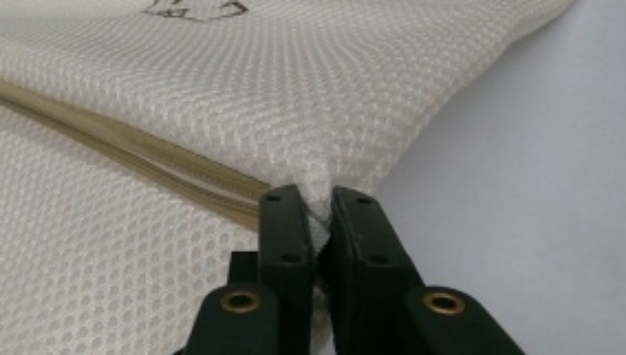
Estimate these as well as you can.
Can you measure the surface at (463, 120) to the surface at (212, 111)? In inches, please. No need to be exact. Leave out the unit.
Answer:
5
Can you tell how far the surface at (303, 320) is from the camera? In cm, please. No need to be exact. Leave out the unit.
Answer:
8
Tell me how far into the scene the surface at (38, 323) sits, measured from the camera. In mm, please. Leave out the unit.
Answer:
114
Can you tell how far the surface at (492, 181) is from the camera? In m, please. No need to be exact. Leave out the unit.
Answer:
0.19
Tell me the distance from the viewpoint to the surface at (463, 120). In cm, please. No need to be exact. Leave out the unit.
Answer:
21
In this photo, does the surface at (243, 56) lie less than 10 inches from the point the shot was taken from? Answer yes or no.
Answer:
yes
